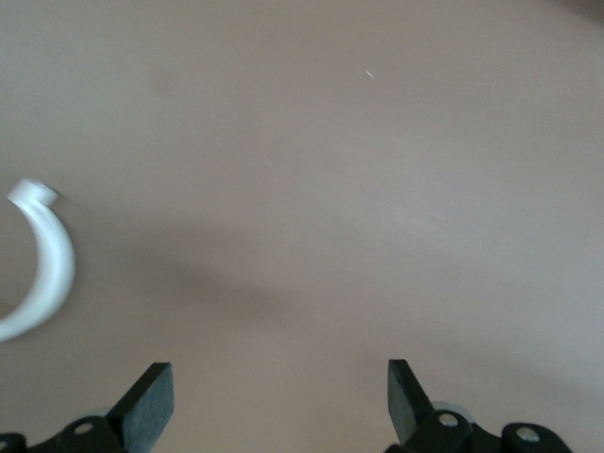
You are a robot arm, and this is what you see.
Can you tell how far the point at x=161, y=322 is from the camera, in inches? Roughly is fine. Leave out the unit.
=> 16
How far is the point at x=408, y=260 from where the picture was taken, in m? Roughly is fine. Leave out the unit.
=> 0.42
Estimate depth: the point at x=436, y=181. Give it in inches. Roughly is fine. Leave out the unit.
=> 16
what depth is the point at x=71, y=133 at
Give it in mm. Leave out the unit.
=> 379
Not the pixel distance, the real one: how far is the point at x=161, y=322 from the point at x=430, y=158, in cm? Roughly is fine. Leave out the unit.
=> 35
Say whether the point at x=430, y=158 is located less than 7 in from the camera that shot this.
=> Nope
